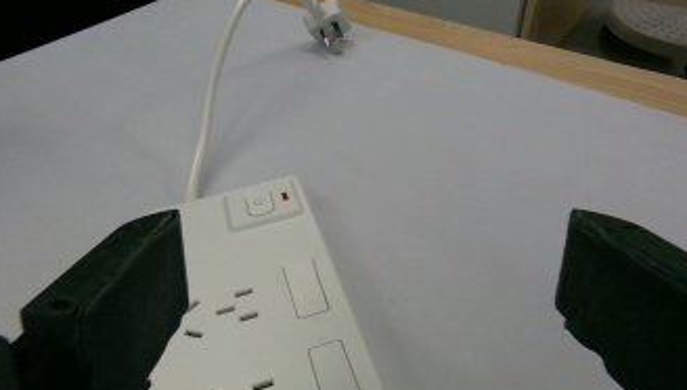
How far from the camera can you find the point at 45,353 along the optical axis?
60 millimetres

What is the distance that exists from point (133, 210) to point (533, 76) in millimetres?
308

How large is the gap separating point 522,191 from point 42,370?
0.256 metres

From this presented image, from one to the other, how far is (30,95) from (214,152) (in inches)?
8.10

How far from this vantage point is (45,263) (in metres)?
0.247

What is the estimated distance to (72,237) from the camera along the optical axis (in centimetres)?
26.0

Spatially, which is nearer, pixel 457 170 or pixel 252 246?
pixel 252 246

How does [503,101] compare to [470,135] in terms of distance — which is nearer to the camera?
[470,135]

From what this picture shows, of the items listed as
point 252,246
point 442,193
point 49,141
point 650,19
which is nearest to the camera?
point 252,246

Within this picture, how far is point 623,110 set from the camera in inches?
12.69

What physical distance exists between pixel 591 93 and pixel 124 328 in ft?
1.173

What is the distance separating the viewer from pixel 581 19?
167.8cm

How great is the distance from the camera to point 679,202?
0.843ft

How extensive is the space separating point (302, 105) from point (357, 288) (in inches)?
6.82

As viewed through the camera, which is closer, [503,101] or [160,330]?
[160,330]

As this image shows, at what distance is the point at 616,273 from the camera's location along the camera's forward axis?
8.2cm

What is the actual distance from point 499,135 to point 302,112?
0.142m

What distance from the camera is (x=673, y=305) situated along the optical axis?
0.071 meters

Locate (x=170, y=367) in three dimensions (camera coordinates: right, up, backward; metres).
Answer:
(-0.067, -0.067, -0.173)

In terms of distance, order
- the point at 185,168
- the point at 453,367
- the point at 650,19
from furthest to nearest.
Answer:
the point at 650,19
the point at 185,168
the point at 453,367

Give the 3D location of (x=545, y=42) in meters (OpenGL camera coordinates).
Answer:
(0.656, 0.494, -1.496)

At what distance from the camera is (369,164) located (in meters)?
0.294

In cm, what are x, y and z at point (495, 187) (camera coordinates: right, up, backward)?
(9.0, 0.4, -27.3)
